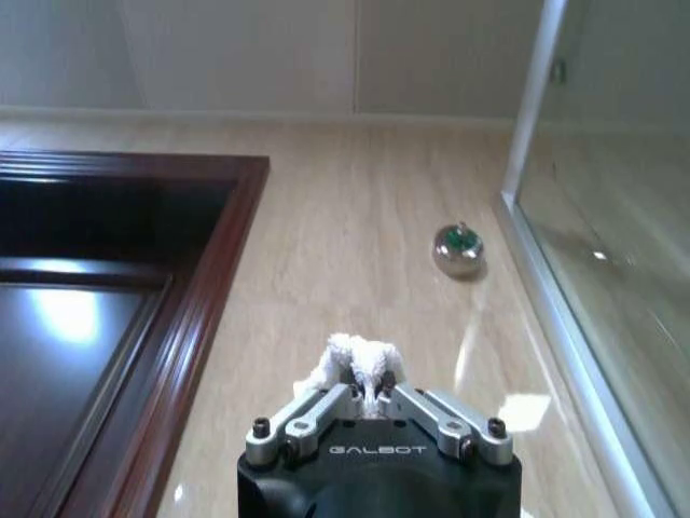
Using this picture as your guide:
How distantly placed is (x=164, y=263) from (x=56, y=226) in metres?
0.292

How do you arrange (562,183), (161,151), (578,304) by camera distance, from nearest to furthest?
(578,304)
(562,183)
(161,151)

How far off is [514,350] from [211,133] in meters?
0.850

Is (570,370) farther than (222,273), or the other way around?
(222,273)

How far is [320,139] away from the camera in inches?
37.32

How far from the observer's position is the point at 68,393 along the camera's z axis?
1.896ft

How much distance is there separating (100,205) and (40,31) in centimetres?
44.8

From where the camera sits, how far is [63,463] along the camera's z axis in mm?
504

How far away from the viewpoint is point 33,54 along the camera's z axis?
0.953m

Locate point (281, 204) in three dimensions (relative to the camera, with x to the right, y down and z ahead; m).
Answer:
(-0.142, -0.098, 0.756)

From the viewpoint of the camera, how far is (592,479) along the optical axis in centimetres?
39.7

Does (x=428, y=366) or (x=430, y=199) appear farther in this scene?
(x=430, y=199)

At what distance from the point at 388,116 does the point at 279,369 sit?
2.301ft

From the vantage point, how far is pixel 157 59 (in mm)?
948

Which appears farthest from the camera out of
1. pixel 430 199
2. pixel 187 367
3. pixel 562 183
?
pixel 430 199

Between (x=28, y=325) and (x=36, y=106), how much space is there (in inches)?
24.68

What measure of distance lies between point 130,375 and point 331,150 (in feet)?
1.911

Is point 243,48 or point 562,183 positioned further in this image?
point 243,48

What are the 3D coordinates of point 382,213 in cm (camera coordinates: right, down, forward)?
(7.3, -8.3, 74.3)

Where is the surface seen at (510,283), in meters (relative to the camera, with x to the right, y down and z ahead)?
(0.287, 0.024, 0.618)

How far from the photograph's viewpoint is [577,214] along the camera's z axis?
0.597 meters

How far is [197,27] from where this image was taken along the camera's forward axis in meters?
0.911

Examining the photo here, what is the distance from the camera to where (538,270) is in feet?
1.923
